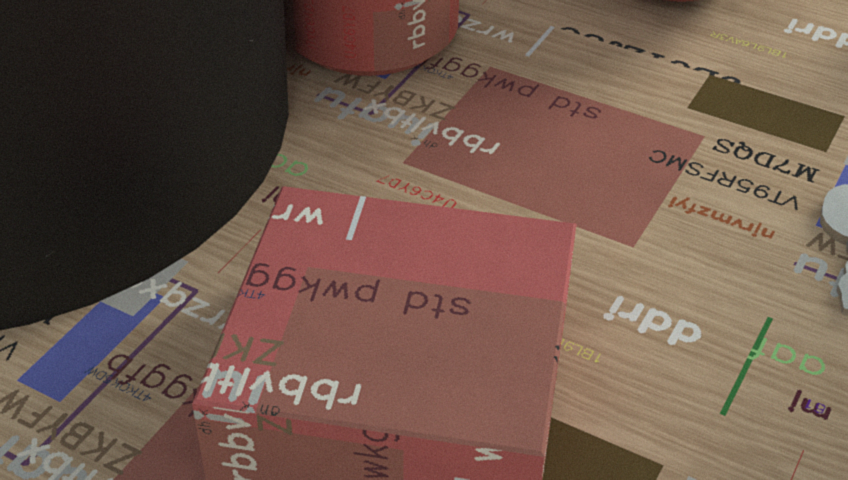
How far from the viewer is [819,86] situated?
1.359ft

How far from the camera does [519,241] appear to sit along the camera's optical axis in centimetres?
31.3

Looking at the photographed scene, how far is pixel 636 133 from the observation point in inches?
15.54

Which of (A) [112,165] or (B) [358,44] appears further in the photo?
(B) [358,44]

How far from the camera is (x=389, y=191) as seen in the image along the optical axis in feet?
1.223

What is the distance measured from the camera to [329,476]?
0.930 ft

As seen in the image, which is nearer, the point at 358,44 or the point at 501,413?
the point at 501,413

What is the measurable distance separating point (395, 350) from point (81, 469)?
8.1cm

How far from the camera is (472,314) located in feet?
0.965

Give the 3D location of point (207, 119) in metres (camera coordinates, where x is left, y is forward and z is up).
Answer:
(0.058, 0.332, 0.032)

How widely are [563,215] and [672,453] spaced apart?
0.089 meters

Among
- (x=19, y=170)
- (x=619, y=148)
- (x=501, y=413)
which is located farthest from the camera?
(x=619, y=148)

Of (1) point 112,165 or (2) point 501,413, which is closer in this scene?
(2) point 501,413

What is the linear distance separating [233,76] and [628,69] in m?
0.148

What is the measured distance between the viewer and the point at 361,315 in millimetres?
293

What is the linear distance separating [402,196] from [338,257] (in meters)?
0.067

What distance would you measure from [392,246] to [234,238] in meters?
0.065

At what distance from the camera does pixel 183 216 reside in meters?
0.342

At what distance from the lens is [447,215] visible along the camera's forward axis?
0.320 meters

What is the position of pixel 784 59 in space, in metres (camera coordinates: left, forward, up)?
(-0.123, 0.426, 0.062)

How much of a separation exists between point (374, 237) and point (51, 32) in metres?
0.091

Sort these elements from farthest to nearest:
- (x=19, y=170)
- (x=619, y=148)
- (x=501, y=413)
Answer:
1. (x=619, y=148)
2. (x=19, y=170)
3. (x=501, y=413)

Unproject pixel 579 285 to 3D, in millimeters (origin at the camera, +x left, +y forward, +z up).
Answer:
(-43, 344, -13)
